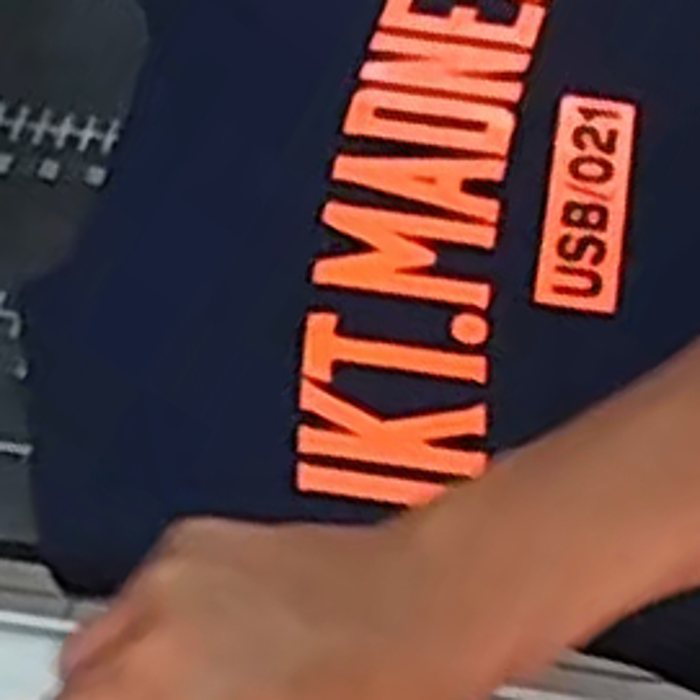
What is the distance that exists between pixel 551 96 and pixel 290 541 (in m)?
0.330

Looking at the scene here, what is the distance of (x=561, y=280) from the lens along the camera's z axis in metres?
0.663

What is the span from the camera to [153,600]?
432mm

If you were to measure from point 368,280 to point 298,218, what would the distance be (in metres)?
0.041

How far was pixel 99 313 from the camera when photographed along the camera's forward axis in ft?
2.134

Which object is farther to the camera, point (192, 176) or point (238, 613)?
point (192, 176)

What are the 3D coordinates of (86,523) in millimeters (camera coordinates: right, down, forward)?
(-95, 62, 599)

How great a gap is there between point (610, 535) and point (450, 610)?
4.7cm

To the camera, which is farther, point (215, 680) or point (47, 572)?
point (47, 572)

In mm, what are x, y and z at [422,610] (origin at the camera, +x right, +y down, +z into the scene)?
(19, 69, 435)

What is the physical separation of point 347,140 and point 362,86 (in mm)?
35

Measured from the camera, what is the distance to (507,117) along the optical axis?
712mm

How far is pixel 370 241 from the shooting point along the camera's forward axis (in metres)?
0.674

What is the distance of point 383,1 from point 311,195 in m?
0.119

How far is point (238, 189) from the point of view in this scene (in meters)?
0.682

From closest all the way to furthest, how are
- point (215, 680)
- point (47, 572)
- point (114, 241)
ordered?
point (215, 680)
point (47, 572)
point (114, 241)

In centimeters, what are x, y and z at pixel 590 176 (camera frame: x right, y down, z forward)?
(10.2, -7.4, 69.4)

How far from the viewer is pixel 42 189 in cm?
68.7

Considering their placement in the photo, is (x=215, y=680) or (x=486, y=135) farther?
(x=486, y=135)

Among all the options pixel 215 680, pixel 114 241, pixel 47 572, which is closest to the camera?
pixel 215 680

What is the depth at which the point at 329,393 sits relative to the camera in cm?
62.8

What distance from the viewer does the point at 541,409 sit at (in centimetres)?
63.0

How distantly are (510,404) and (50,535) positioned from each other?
0.178 meters
